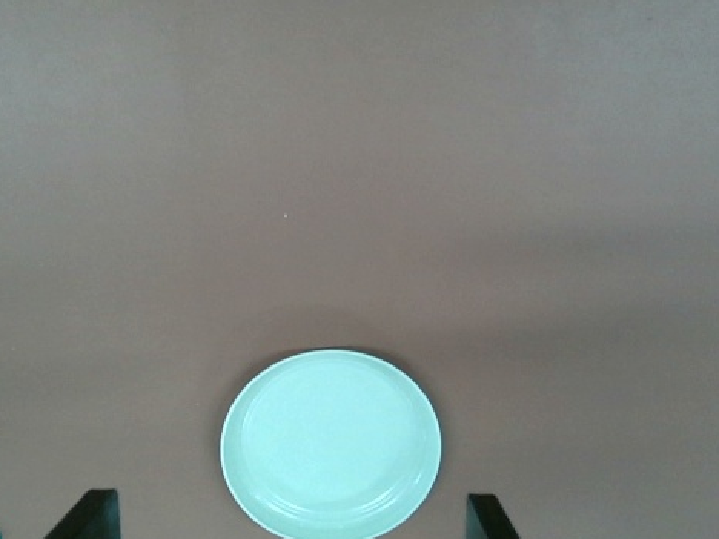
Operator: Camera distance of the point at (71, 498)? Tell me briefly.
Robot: Somewhere near 547mm.
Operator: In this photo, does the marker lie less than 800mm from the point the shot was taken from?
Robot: I can't tell, because I don't see any marker.
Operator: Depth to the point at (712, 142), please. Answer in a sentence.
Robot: It's roughly 510mm from the lens.
